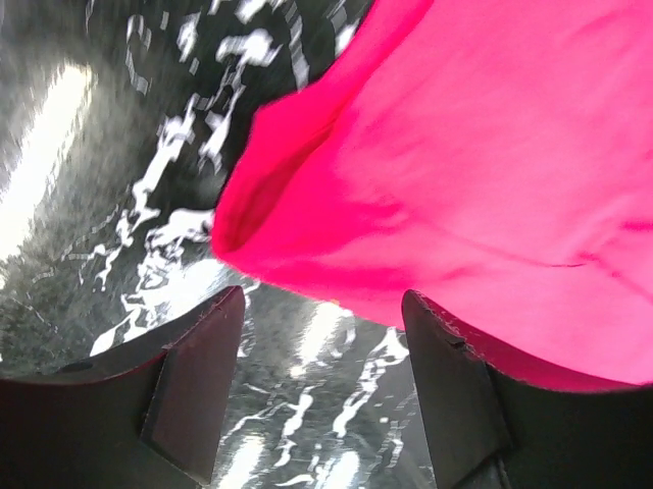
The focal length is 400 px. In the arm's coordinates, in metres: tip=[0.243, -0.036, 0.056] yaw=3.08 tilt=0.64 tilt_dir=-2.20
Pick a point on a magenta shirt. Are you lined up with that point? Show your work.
Magenta shirt: at (459, 153)
Spot straight below the gripper: (290, 260)
Gap right in the picture ~ 0.093 m
Gap up in the picture ~ 0.047 m
Picture right, in the arm's axes = (cos(yaw), sin(yaw)) = (cos(3.08), sin(3.08)) = (-0.998, 0.062)
Picture up, in the arm's axes = (-sin(yaw), cos(yaw)) = (-0.062, -0.998)
Move = gap right * picture right + gap up * picture up = 0.093 * (-0.998, 0.062) + 0.047 * (-0.062, -0.998) = (-0.096, -0.041) m
Goal = tip + move = (0.243, -0.036) + (-0.096, -0.041) = (0.147, -0.077) m
Distance to move = sqrt((-0.096)**2 + (-0.041)**2) = 0.104 m
Lined up (within 0.02 m)? 0.104 >= 0.02, so no
